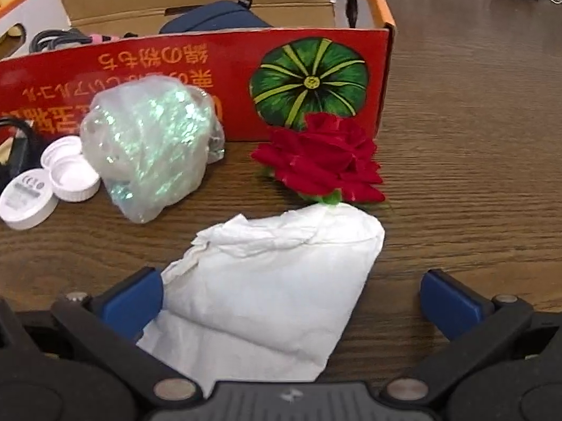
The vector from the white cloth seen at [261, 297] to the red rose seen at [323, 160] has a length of 3 in.
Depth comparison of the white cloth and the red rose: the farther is the red rose.
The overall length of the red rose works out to 2 in.
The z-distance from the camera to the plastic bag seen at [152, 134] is 6 in.
